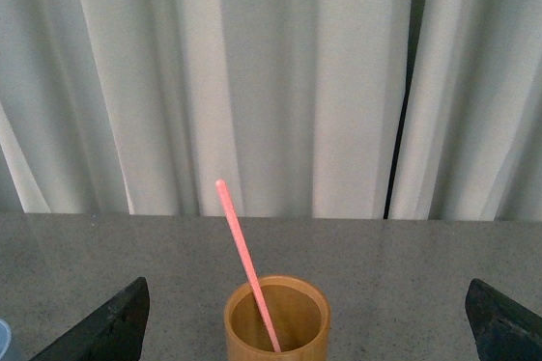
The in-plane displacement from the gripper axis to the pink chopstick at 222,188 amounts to 45 mm to the left and 70 mm down.
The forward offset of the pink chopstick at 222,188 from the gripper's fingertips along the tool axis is 188 mm.
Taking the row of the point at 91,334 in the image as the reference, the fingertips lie above it.
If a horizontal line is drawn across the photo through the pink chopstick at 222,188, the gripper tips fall below it.
